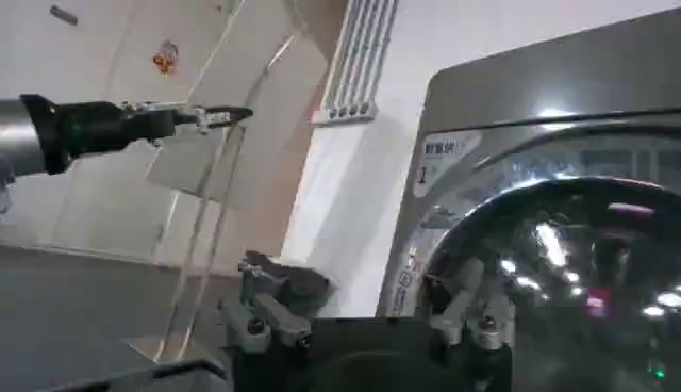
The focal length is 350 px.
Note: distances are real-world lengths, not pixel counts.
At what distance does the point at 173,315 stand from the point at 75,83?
170.3 centimetres

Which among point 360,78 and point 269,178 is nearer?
point 269,178

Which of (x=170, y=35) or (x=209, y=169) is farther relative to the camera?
(x=170, y=35)

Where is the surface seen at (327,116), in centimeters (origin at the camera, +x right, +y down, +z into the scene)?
(-11.4, -56.1, 229.7)

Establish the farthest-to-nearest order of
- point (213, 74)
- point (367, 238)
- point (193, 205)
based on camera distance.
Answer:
1. point (193, 205)
2. point (367, 238)
3. point (213, 74)

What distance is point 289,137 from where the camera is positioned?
1.659 m

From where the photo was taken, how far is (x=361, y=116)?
82.15 inches

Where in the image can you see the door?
(575, 266)

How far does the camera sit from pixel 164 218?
2.601 meters

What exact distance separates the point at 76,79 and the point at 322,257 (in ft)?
6.131

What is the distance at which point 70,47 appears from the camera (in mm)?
2102

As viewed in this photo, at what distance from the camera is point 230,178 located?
4.817ft

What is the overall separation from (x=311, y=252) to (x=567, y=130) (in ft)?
5.575

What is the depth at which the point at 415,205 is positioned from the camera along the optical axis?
0.687 meters

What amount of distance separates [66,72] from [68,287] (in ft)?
4.285

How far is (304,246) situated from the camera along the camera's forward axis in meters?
2.133

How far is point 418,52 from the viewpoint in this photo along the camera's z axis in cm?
196.0

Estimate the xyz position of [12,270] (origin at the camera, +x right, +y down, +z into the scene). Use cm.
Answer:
(-165.0, 33.2, 173.2)
